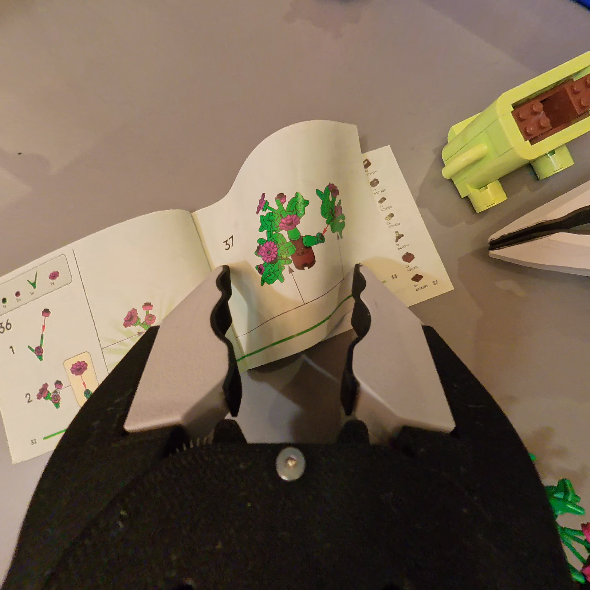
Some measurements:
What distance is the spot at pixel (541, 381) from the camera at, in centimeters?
Estimated at 14.8 centimeters.

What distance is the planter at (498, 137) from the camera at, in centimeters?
Estimated at 12.4 centimeters.

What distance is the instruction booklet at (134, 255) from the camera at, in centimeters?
Estimated at 13.6 centimeters.

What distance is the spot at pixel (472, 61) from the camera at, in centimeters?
Estimated at 17.2 centimeters.

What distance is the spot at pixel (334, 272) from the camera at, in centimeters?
Estimated at 12.5 centimeters.

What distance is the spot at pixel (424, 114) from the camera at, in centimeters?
Estimated at 16.7 centimeters.

